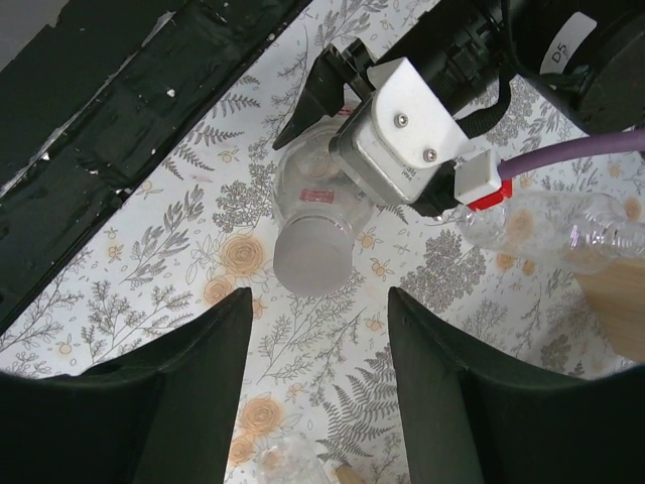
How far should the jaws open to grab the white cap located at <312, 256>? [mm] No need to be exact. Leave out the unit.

31

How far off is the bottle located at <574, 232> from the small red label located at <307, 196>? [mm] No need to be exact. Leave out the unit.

248

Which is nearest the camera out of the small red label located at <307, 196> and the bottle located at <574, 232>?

small red label

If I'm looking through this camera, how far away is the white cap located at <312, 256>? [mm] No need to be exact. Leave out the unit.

157

